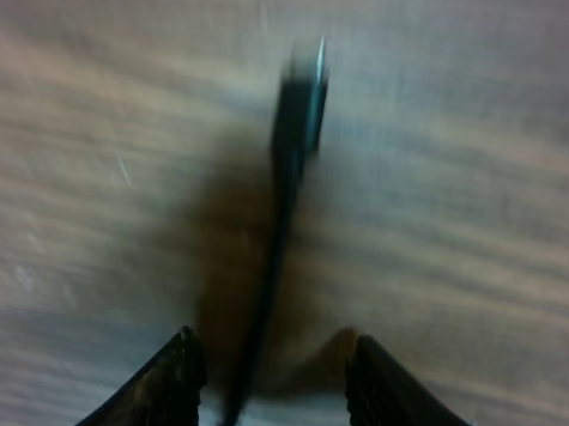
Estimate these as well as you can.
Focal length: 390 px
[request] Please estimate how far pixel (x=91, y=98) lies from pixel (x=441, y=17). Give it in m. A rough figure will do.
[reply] Approx. 0.09 metres
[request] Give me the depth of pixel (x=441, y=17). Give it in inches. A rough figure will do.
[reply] Approx. 4 inches
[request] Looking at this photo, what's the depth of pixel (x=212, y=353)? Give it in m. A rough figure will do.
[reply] Approx. 0.10 metres
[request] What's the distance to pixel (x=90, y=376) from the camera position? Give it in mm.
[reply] Approx. 102 millimetres
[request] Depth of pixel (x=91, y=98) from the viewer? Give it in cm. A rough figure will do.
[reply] Approx. 10 centimetres
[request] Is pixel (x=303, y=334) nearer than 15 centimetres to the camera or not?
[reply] Yep
